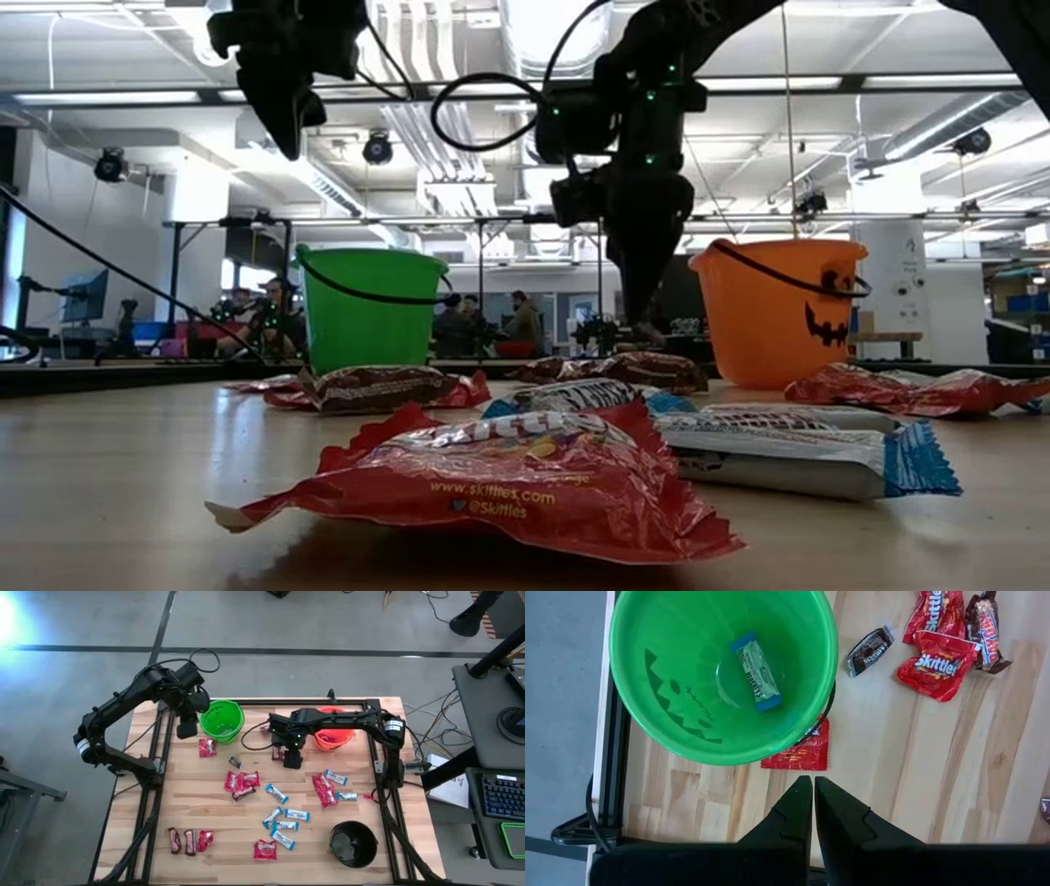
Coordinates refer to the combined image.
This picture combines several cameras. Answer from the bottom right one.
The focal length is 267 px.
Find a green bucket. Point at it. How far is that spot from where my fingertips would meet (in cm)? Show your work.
Where the fingertips would meet: at (814, 787), depth: about 11.0 cm
Green bucket: at (648, 731), depth: about 20.0 cm
Forward = object depth - fingertip depth = 20.0 - 11.0 = 9.0 cm
Right of the fingertips: about -11.7 cm
Down from the fingertips: about -2.6 cm
Total distance = sqrt(forward^2 + right^2 + down^2) = sqrt(9.0^2 + (-11.7)^2 + (-2.6)^2) = 15.0 cm
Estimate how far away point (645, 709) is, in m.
0.205
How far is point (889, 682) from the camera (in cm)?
32.5
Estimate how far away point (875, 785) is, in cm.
34.1
